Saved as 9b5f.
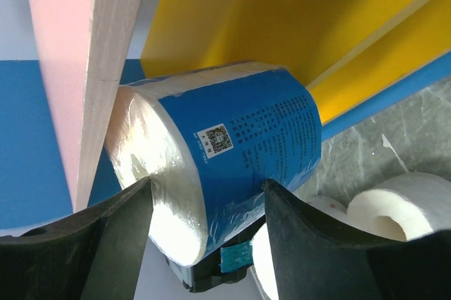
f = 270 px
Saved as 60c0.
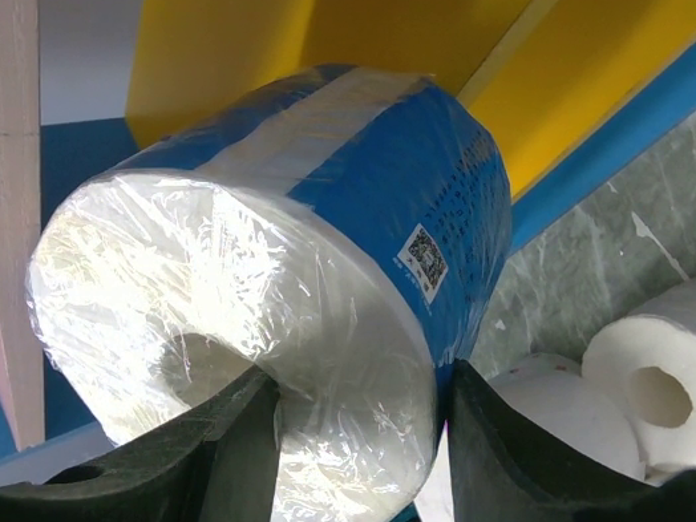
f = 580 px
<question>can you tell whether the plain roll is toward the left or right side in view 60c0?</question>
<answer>right</answer>
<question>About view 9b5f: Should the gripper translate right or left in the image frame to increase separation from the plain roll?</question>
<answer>left</answer>
